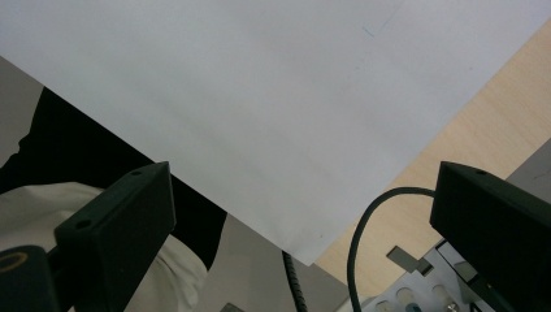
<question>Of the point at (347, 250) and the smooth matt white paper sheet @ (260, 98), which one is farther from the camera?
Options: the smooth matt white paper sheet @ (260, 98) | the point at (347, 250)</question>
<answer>the point at (347, 250)</answer>
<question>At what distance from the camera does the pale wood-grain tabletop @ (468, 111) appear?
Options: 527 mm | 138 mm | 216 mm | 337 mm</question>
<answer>337 mm</answer>
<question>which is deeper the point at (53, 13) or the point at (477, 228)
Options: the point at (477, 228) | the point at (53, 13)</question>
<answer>the point at (53, 13)</answer>
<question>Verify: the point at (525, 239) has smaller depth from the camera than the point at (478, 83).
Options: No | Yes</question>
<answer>Yes</answer>
